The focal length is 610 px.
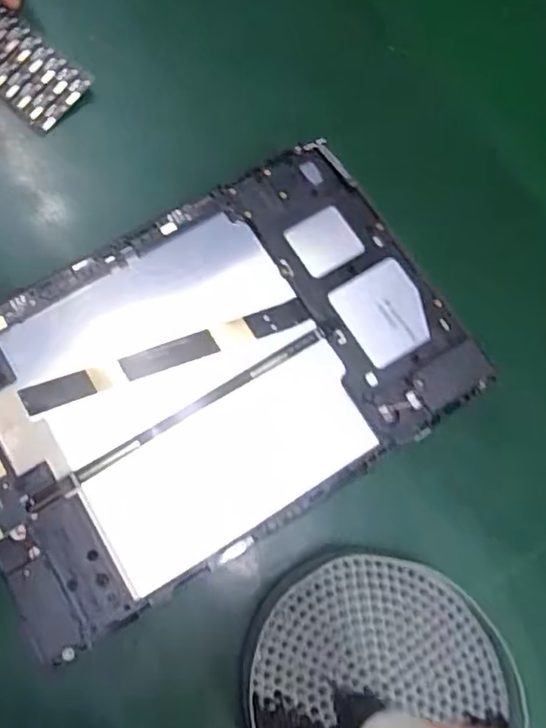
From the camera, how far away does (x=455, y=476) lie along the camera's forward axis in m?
0.34

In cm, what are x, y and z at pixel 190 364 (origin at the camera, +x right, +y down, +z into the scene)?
(-4.4, -0.3, 29.6)

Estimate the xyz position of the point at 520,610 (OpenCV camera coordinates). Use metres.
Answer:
(0.102, 0.106, 0.335)

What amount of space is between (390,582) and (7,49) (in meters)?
0.34

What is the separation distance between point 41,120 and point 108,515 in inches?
8.53

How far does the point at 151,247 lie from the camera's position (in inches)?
11.62

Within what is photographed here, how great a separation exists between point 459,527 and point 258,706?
124 millimetres

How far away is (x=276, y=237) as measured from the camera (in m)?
0.31

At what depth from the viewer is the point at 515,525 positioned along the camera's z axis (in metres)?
0.35

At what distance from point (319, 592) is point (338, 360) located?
0.11m

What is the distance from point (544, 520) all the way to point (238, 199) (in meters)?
0.22

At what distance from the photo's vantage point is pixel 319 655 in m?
0.31

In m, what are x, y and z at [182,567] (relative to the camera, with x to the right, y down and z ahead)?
(-0.045, 0.087, 0.284)

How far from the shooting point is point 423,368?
31.9 cm

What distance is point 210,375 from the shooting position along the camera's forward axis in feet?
0.98

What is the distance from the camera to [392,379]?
316mm

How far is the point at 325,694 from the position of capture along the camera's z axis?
1.001 feet

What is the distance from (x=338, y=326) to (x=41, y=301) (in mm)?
145
